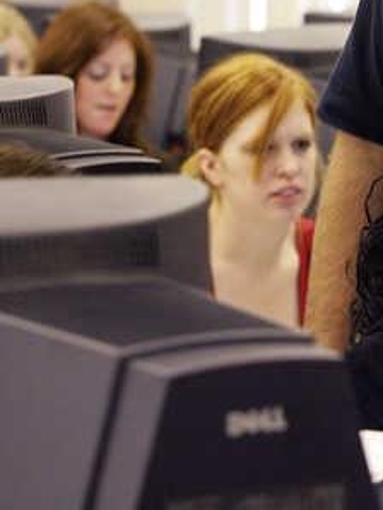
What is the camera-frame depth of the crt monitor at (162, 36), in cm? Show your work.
Edge pixels: (135, 23), (191, 23)
Real size across the view ≈ 17.9 cm
Size in the image = 191 - 135 = 56 px
Focal length ≈ 3000 px
Distance = focal length * real size / size in the image = 3000 * 17.9 / 56 = 958.9 cm
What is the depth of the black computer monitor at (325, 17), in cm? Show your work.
Edge pixels: (302, 17), (354, 17)
Real size across the view ≈ 14.3 cm
Size in the image = 354 - 302 = 52 px
Distance = focal length * real size / size in the image = 3000 * 14.3 / 52 = 825.0 cm
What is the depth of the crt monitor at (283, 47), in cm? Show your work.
Edge pixels: (198, 48), (342, 48)
Real size across the view ≈ 32.4 cm
Size in the image = 342 - 198 = 144 px
Distance = focal length * real size / size in the image = 3000 * 32.4 / 144 = 675.0 cm
